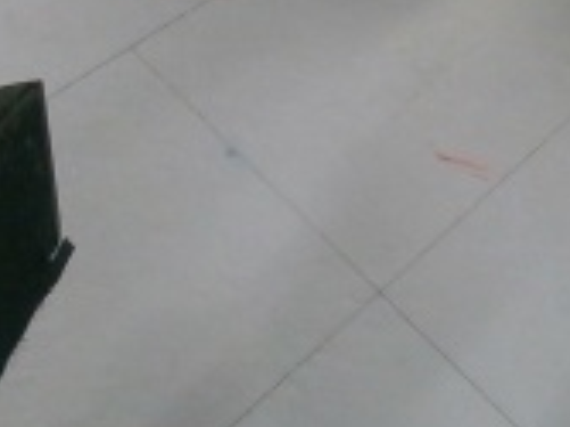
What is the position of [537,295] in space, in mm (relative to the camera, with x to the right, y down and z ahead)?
(57, 19, 169)

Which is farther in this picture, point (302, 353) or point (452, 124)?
point (452, 124)

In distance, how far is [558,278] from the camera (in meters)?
0.171

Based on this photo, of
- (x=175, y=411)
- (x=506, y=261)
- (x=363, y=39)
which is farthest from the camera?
(x=363, y=39)

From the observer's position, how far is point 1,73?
189 mm

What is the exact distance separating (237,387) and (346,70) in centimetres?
9.0

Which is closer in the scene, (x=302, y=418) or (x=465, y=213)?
(x=302, y=418)

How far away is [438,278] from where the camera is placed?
16.9 cm

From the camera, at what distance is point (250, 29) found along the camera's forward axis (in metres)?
0.202

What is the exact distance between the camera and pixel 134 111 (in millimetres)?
186

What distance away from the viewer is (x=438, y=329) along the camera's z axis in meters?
0.163

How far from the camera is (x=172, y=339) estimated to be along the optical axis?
158 millimetres

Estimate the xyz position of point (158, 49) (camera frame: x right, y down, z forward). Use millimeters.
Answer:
(-33, -44, 196)

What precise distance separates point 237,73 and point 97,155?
0.043 meters

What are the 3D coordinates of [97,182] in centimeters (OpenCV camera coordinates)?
(-4.4, -0.7, 17.5)

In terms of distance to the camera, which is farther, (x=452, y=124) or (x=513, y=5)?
(x=513, y=5)

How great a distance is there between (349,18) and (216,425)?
116 mm

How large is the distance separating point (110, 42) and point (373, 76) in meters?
0.070

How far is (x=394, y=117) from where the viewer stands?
191 millimetres

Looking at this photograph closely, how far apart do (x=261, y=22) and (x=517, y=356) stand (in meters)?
0.109

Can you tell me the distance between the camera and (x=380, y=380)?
15.7 cm

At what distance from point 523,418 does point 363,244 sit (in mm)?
51

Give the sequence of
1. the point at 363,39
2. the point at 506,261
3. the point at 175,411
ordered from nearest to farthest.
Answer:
the point at 175,411 → the point at 506,261 → the point at 363,39
